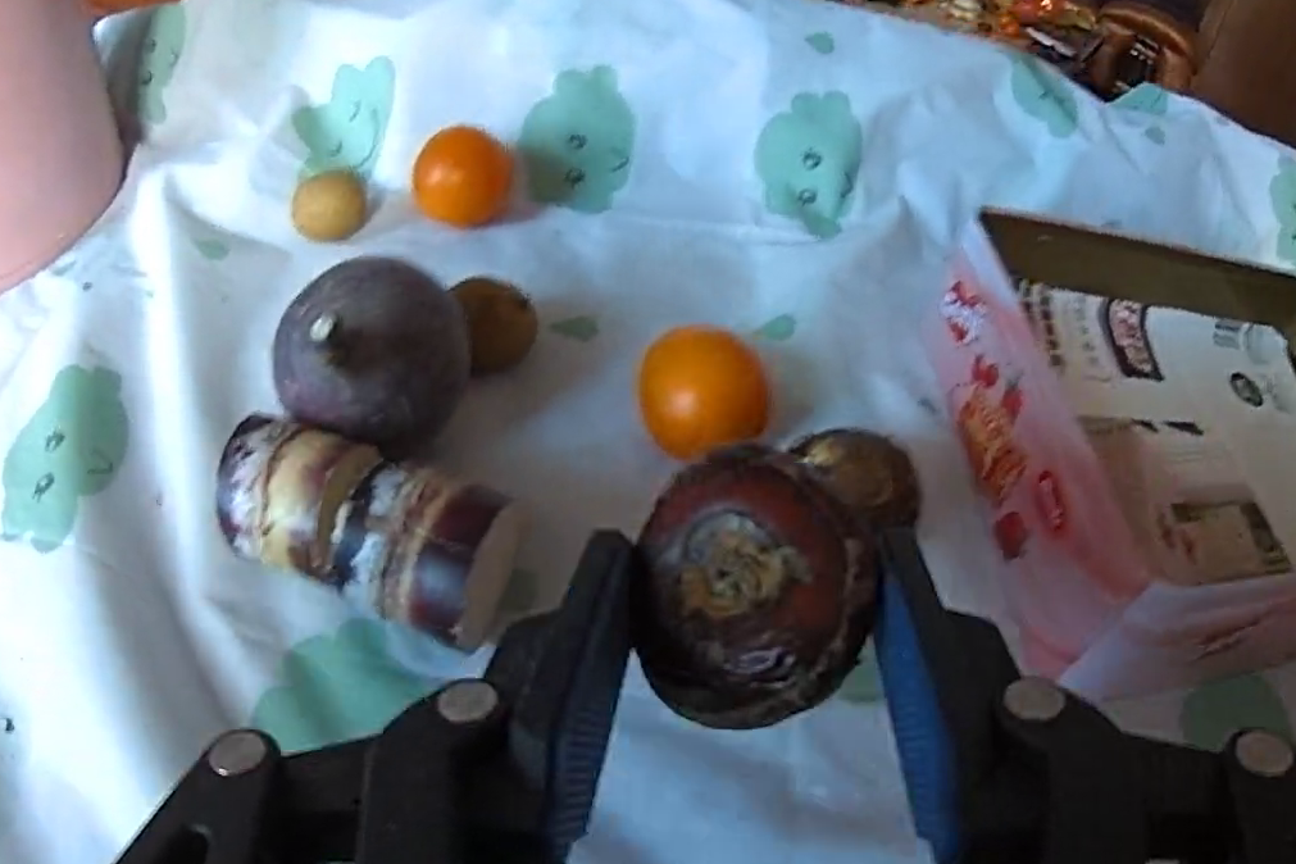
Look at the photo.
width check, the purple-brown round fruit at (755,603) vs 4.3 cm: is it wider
Nope.
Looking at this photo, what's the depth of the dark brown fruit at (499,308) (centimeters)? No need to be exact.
Around 21 cm.
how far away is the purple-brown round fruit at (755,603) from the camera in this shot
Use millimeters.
Around 100 mm.
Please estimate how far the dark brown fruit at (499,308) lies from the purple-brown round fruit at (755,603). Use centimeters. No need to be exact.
Around 14 cm.
